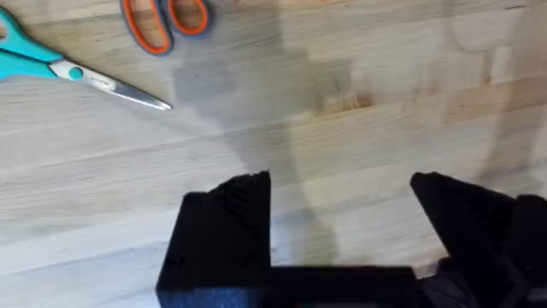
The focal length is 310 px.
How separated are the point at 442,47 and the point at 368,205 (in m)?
0.231

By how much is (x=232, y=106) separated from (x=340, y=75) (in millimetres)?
129

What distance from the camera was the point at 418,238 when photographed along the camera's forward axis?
0.521 metres

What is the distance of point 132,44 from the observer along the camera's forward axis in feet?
0.991

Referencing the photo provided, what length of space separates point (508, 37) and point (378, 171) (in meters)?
0.225

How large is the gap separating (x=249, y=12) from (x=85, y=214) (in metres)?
0.302

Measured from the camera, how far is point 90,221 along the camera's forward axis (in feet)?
1.254

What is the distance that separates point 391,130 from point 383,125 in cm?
1.5

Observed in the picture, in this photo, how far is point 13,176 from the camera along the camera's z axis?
1.109 feet

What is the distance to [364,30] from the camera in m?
0.340

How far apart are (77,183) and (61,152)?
0.040 meters

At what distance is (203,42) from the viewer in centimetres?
31.4

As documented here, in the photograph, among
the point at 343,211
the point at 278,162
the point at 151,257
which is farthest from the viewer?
the point at 343,211

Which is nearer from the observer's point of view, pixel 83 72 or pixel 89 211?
pixel 83 72

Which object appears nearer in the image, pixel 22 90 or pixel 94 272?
pixel 22 90

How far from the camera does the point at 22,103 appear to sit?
307mm

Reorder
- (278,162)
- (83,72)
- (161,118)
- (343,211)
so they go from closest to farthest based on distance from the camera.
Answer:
(83,72)
(161,118)
(278,162)
(343,211)

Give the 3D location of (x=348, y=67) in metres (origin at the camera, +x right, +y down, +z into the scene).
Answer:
(0.088, -0.103, 0.356)

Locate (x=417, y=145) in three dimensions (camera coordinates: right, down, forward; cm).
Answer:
(20.2, -1.6, 42.9)

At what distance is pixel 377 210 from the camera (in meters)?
0.471

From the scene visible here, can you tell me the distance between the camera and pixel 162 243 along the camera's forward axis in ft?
1.379

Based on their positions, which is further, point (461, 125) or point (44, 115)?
point (461, 125)

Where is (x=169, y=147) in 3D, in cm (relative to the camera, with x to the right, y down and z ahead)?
(-11.7, -1.1, 35.9)
